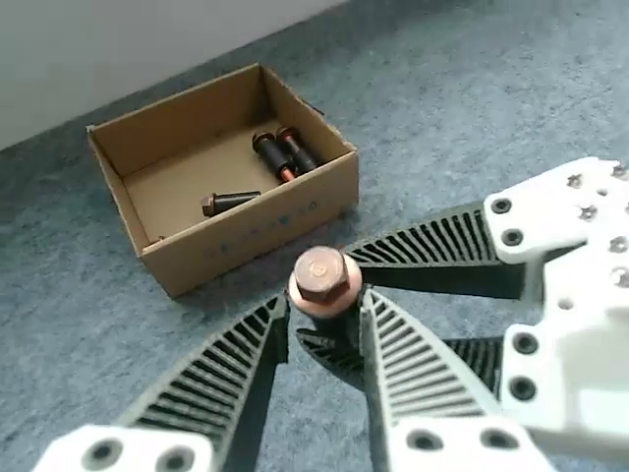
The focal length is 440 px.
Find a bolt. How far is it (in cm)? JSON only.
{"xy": [319, 269], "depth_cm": 11.9}
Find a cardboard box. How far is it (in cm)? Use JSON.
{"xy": [180, 149], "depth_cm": 39.0}
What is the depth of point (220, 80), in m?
0.370
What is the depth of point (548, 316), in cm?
10.0
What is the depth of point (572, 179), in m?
0.115
